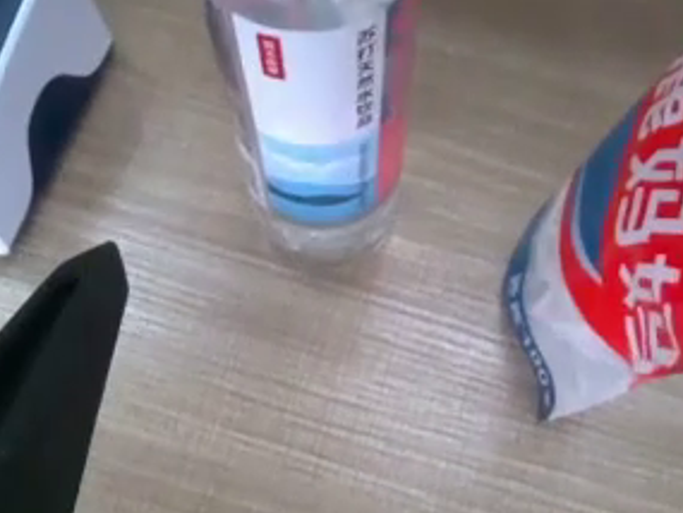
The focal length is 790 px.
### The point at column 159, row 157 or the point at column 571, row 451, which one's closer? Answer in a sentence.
Looking at the point at column 571, row 451 and the point at column 159, row 157, what sits nearer the lens is the point at column 571, row 451.

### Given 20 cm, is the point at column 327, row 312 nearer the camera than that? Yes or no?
No.

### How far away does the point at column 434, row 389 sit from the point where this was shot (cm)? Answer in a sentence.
The camera depth at the point at column 434, row 389 is 30.5 cm.

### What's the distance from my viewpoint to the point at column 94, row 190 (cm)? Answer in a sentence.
Seen from the camera, the point at column 94, row 190 lies at a depth of 33.9 cm.

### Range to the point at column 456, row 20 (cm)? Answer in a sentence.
The range from the camera to the point at column 456, row 20 is 37.3 cm.

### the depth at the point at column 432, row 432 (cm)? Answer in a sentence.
The image puts the point at column 432, row 432 at a depth of 29.9 cm.

